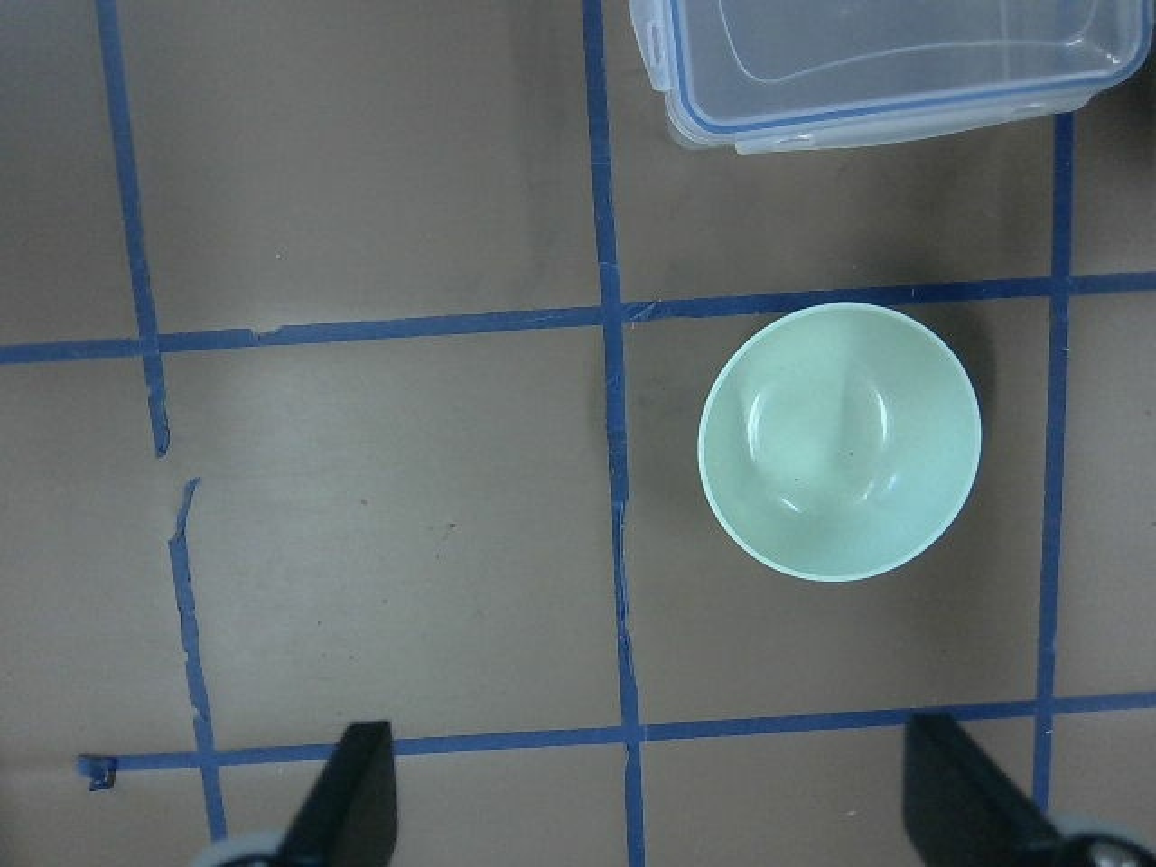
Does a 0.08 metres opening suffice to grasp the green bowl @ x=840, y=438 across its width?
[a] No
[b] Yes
[a] No
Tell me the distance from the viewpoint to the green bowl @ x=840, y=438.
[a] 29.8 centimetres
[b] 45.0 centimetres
[b] 45.0 centimetres
